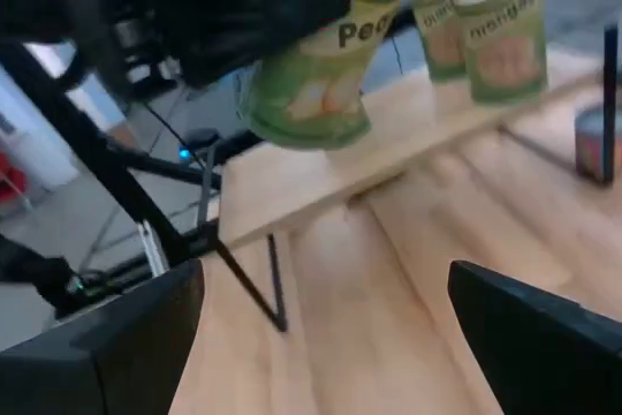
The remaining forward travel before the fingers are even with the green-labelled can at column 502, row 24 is 247 mm.
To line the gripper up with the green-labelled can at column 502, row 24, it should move 160 mm to the right and 92 mm up.
